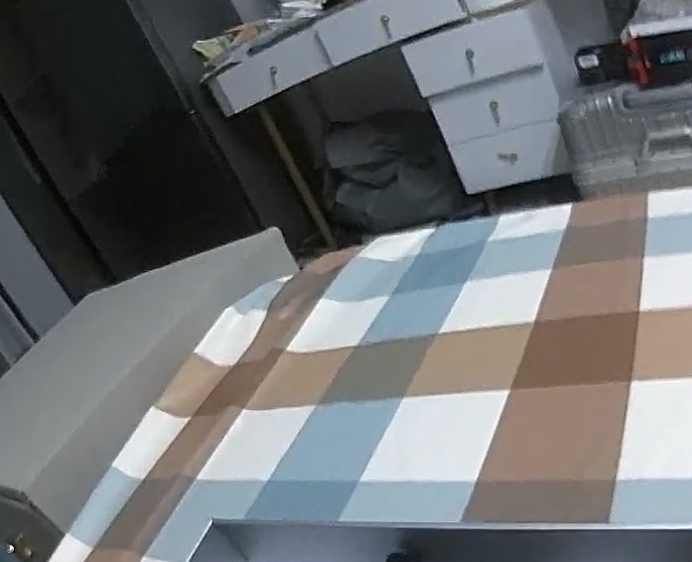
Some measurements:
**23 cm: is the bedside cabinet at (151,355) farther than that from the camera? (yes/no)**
Yes

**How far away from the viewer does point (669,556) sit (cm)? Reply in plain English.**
I'd say 12.5 cm.

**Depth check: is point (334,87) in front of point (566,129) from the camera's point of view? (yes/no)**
No

